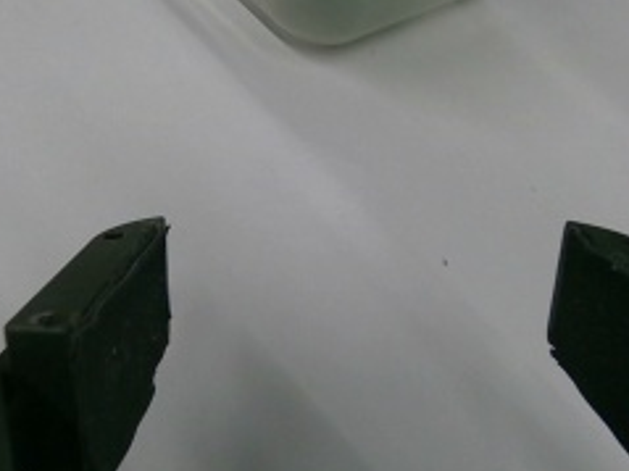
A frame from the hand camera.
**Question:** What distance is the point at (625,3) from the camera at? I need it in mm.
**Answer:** ~315 mm

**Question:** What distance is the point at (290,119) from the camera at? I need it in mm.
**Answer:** ~192 mm

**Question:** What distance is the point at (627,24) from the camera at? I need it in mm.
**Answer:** ~302 mm

